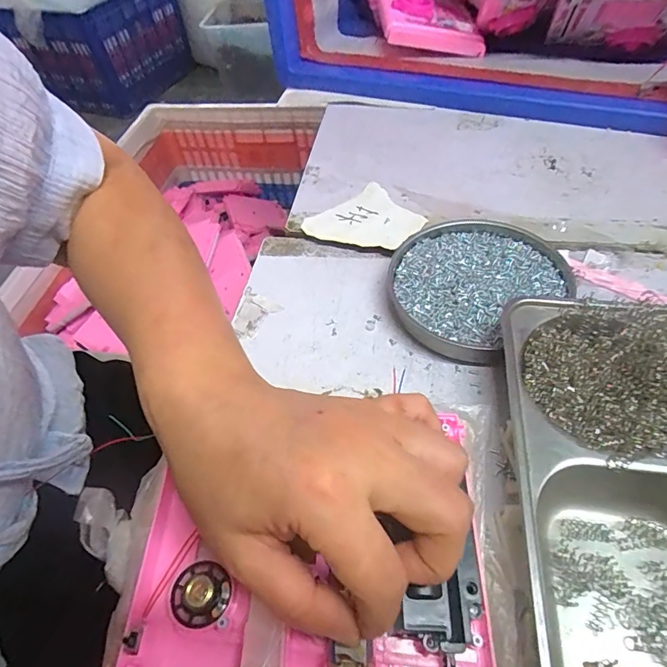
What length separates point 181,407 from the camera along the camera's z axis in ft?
0.631

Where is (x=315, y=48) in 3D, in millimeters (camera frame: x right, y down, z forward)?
(-25, -393, 638)

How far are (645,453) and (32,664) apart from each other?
0.391m

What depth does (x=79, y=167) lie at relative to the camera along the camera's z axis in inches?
10.82

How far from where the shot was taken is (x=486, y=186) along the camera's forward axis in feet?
1.482

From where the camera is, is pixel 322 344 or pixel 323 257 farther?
pixel 323 257

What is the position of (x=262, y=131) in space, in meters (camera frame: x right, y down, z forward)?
(-0.187, -0.531, 1.211)

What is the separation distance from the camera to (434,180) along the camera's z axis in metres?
0.460

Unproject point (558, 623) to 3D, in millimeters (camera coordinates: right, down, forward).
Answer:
(113, 145, 216)

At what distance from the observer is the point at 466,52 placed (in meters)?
0.609

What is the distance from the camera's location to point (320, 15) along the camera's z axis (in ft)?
2.111

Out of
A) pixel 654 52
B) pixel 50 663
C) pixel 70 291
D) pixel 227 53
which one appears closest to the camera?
pixel 50 663

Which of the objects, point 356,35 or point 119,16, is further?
point 119,16

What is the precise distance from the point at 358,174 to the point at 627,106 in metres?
0.301

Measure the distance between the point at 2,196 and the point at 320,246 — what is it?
0.244 m

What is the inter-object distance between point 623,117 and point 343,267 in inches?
14.04

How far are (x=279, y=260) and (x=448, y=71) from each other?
1.245ft

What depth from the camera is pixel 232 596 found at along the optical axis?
21.1 cm

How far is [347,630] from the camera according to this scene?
6.66 inches

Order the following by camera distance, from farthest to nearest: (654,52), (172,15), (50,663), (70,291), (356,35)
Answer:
(172,15)
(70,291)
(356,35)
(654,52)
(50,663)

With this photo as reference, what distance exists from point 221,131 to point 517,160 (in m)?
0.985

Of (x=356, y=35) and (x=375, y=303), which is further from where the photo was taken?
(x=356, y=35)

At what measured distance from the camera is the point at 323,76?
24.07 inches
